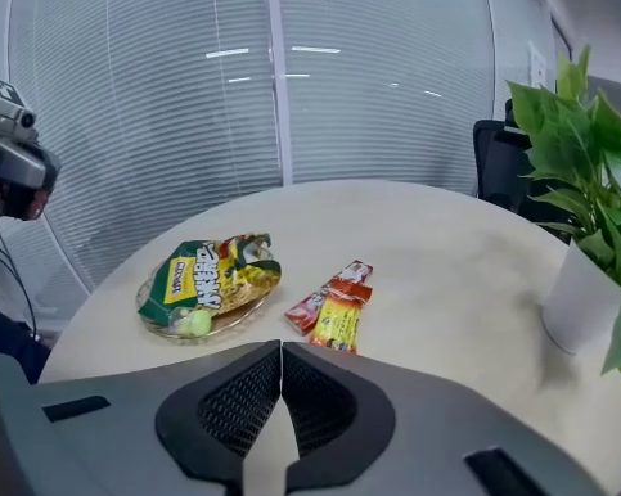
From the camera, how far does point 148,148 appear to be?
0.454m

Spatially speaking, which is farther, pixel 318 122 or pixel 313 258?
pixel 318 122

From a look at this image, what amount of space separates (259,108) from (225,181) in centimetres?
26.4

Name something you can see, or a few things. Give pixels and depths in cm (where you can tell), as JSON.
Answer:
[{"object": "green snack bag", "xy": [202, 280], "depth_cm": 18.4}, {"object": "shallow clear dish", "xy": [179, 334]}]

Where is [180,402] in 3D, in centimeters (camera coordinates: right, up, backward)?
(-3.7, -4.7, -4.1)

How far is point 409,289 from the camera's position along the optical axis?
0.701 ft

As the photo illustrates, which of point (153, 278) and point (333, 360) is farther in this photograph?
point (153, 278)

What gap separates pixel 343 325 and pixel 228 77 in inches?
27.11

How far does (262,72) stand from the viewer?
1.473 feet

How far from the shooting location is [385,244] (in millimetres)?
293

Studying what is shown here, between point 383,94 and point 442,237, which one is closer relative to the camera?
point 442,237

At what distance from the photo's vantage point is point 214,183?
0.586m

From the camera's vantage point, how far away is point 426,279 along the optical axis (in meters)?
0.226

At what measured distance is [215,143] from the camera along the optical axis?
523 millimetres

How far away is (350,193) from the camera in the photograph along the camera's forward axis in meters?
0.513

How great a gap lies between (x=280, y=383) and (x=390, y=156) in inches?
32.94

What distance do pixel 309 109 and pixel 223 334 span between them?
66.3cm

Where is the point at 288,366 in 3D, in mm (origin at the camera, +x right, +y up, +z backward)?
(-10, -63, -93)
